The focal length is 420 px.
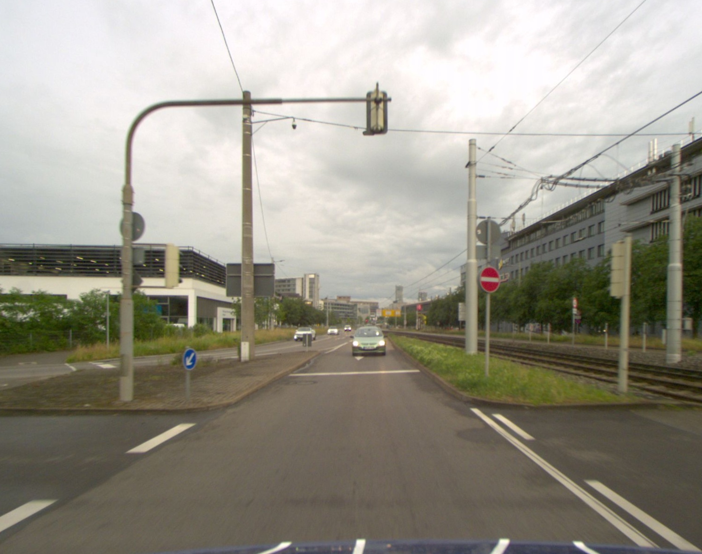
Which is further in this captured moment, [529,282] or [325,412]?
[529,282]

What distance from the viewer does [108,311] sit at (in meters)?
30.9

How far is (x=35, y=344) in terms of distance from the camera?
2707 cm

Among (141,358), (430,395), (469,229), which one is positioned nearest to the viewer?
(430,395)

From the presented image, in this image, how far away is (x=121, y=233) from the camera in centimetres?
849

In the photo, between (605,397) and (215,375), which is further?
(215,375)

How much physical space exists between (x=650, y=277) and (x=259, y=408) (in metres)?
36.3

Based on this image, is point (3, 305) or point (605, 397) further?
point (3, 305)

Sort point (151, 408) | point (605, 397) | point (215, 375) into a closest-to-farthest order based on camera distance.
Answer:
point (605, 397) → point (151, 408) → point (215, 375)

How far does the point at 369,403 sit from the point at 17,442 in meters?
5.95

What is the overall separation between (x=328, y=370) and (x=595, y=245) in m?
64.3

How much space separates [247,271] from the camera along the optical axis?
18.8 m

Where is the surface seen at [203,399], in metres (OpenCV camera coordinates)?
(-3.28, 2.75, 9.26)

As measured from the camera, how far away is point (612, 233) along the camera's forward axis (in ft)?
195

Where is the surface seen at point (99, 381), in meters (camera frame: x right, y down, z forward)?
(-7.41, 3.14, 12.44)

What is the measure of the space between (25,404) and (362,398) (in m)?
7.07

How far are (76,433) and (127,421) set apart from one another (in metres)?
0.83

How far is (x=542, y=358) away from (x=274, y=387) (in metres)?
15.7

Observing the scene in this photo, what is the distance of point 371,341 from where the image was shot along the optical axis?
73.0 ft

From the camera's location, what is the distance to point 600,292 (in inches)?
1570

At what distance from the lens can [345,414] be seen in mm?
7696

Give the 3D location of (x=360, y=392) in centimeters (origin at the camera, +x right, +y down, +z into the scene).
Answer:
(23, 287, 1016)

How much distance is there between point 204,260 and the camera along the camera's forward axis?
6967 centimetres
